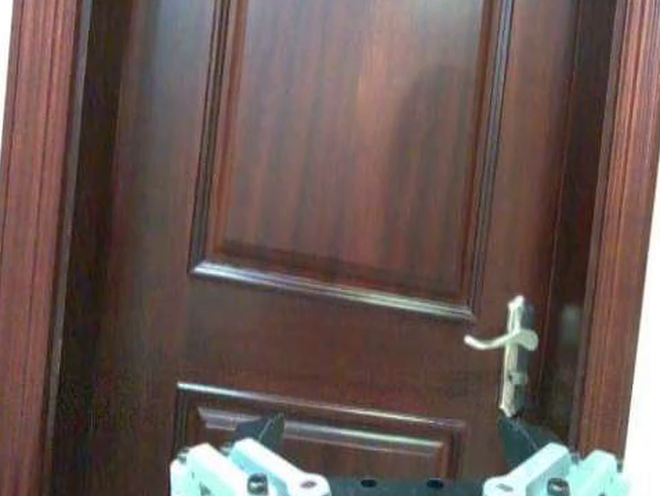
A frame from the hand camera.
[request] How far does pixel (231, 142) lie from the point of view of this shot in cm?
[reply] 67.6 cm.
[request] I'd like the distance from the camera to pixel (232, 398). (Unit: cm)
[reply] 66.8 cm.
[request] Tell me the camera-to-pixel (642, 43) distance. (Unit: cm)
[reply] 58.4 cm.
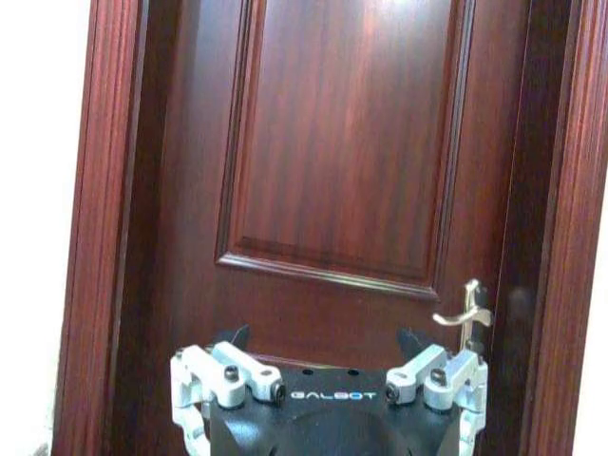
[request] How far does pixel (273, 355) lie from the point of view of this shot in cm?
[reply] 58.5 cm.
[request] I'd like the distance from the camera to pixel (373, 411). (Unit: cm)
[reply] 11.5 cm.
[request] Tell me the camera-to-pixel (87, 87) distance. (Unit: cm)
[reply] 45.4 cm.
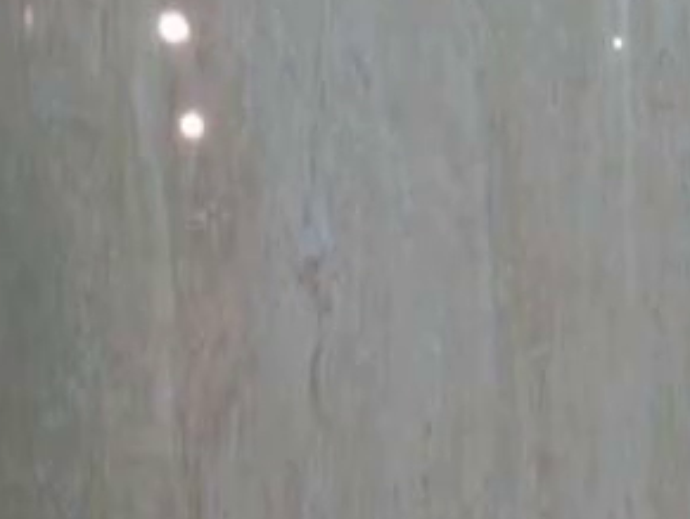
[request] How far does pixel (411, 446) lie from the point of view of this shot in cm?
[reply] 37.8 cm.
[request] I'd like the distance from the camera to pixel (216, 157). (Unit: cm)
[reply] 38.0 cm.
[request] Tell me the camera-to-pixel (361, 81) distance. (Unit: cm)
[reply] 39.5 cm.
